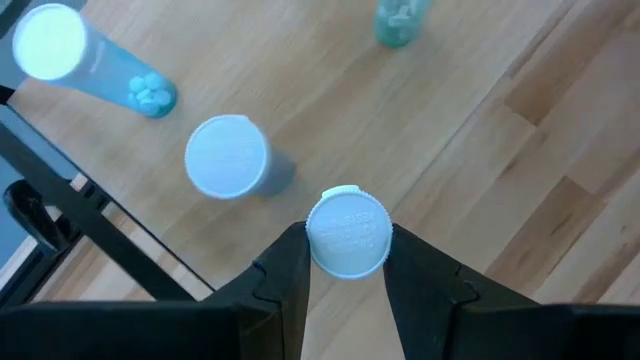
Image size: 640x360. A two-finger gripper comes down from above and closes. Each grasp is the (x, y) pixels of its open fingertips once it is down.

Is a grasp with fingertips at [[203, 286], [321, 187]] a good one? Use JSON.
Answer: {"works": false, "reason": "slips"}

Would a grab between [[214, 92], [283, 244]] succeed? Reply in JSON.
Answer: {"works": true}

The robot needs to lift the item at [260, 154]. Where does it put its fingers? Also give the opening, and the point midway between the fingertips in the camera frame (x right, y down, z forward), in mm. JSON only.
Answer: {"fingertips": [[242, 223], [268, 102]], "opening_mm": 50, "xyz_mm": [-27, -8, 131]}

